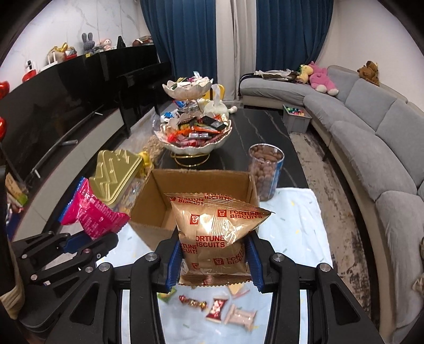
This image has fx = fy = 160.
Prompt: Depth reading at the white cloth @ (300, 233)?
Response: 38cm

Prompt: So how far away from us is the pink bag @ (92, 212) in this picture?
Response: 12cm

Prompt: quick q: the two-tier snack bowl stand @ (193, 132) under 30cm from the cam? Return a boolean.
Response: false

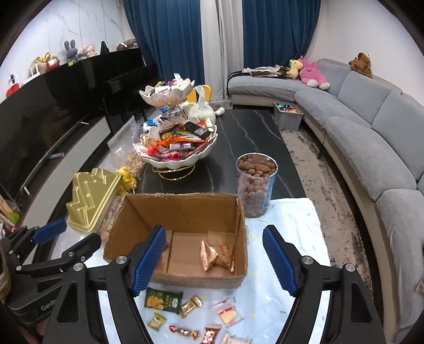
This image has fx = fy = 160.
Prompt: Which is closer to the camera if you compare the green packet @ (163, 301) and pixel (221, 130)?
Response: the green packet @ (163, 301)

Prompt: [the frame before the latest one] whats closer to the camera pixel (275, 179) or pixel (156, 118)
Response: pixel (275, 179)

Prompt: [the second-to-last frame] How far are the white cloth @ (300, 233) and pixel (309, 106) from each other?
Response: 154cm

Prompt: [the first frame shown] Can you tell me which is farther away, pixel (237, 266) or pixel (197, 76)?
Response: pixel (197, 76)

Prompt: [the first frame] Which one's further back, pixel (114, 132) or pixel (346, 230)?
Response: pixel (114, 132)

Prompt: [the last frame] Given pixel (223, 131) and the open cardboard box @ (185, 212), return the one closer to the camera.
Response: the open cardboard box @ (185, 212)

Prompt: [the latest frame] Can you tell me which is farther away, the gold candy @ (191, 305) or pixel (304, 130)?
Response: pixel (304, 130)

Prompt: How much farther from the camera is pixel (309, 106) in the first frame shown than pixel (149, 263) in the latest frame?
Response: 128cm

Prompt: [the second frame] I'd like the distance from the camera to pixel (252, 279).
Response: 31cm

